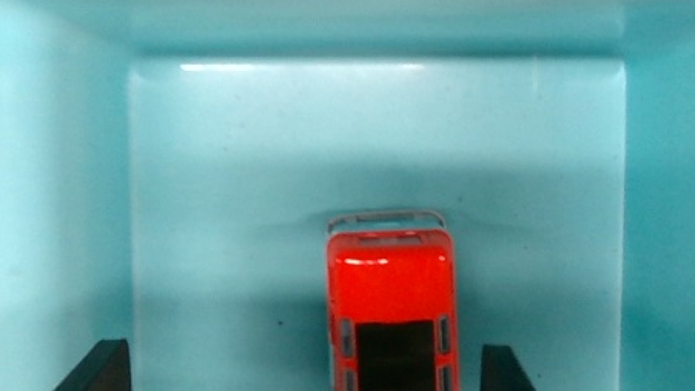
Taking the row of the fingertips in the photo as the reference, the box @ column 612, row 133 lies above it.
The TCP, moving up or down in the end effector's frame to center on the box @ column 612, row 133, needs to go 52 millimeters up.
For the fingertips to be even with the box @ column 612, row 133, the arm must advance 104 millimeters.
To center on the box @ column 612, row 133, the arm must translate right.
